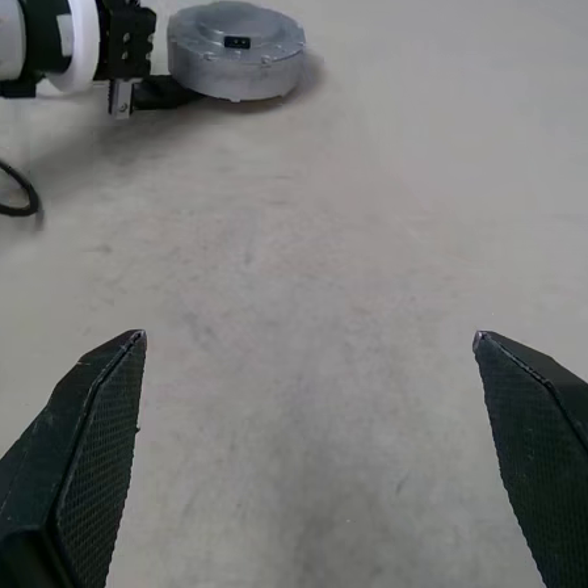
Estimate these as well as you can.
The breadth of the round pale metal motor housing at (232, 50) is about 8.3 cm.
